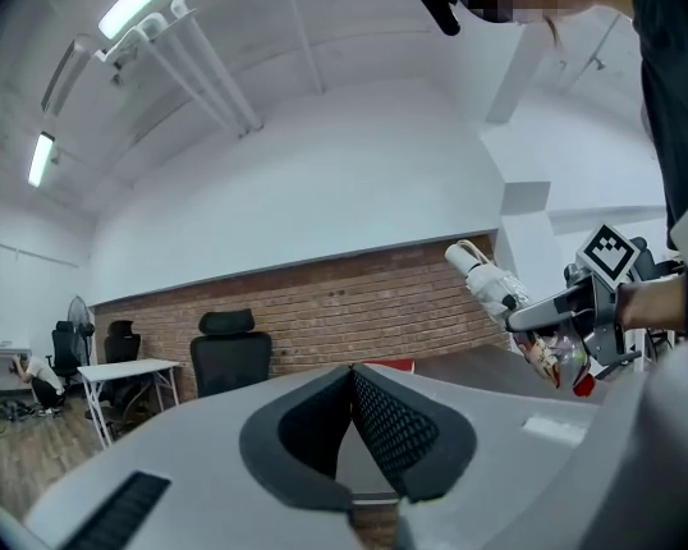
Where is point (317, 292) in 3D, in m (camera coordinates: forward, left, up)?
(1.325, 0.181, -0.120)

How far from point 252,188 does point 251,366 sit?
1306mm

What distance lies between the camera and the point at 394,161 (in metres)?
1.209

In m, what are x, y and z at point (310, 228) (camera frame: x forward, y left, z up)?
(1.252, 0.226, 0.309)

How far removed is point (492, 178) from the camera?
36.59 inches

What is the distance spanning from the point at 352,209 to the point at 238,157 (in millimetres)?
1258

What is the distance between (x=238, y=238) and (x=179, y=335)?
117.3 cm

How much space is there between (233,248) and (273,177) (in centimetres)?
63.5

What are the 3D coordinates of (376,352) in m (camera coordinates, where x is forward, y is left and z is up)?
(1.192, -0.206, -0.500)

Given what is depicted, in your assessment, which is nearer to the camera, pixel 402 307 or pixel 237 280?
pixel 402 307

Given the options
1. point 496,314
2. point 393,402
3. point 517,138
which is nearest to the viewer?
point 393,402

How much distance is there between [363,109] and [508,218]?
1.438 meters

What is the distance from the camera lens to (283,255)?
126.3 cm

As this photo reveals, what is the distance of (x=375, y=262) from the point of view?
4.200ft

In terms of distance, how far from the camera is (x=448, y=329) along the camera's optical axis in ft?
3.701

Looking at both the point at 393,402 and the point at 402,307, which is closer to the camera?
the point at 393,402

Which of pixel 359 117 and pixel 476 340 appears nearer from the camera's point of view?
pixel 476 340

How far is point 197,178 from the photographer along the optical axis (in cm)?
158.0

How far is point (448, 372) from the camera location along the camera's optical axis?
730mm

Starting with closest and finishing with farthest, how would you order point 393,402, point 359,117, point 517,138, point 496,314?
point 393,402 → point 496,314 → point 517,138 → point 359,117

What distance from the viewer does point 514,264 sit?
3.035 ft

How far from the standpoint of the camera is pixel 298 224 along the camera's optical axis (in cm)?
127.2

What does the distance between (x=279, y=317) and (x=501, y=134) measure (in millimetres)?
2012
